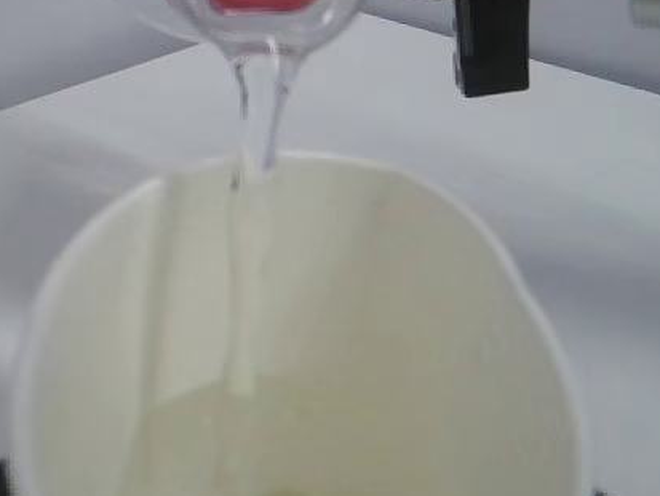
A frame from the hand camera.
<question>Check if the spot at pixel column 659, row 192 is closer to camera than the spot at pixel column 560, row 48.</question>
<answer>yes</answer>
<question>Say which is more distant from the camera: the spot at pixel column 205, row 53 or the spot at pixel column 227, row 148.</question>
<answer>the spot at pixel column 205, row 53</answer>
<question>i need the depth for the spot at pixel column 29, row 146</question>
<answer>approximately 38.9 centimeters</answer>
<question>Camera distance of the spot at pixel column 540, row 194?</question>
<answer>approximately 42.5 centimeters</answer>
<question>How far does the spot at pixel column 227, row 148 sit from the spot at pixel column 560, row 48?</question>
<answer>approximately 35.1 centimeters</answer>
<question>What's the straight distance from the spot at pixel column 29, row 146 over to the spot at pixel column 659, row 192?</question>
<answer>approximately 33.9 centimeters</answer>
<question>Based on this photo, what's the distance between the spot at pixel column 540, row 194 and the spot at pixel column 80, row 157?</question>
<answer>approximately 24.0 centimeters</answer>
